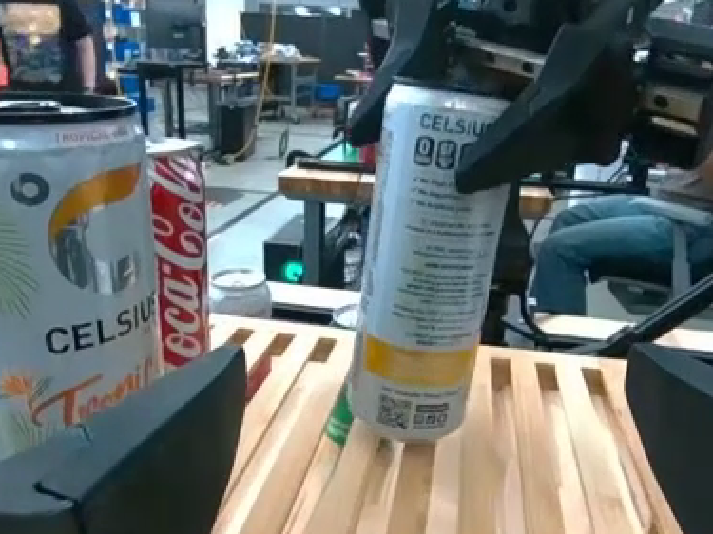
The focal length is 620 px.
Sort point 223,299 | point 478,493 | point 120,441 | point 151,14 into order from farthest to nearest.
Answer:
point 151,14 > point 223,299 > point 478,493 > point 120,441

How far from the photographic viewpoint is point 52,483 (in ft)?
0.203

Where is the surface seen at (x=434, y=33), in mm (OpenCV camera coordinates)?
(36, -108, 284)

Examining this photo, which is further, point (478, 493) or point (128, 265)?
point (478, 493)

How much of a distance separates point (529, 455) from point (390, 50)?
0.655 ft

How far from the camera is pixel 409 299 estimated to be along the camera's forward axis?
261 mm

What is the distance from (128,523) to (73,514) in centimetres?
1.1

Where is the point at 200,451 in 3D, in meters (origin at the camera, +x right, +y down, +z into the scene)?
(-0.022, 0.026, 0.087)

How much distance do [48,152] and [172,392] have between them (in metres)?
0.090

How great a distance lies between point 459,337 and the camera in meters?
0.269

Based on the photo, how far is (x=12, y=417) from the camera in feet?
0.550

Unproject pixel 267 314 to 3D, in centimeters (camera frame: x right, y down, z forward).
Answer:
(-8.9, 4.8, 62.6)

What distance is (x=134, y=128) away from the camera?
0.168 metres

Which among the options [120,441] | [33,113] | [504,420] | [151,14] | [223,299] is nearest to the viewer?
[120,441]

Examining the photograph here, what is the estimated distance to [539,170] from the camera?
0.247m

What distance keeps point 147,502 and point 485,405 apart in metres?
0.278

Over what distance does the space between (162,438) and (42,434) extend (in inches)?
4.68

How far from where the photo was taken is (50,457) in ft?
0.221

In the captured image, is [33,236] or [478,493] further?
[478,493]

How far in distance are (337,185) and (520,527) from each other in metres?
1.528

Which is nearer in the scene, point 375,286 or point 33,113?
point 33,113

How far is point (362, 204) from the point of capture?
5.708 feet

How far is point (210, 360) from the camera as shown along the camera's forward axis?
98mm
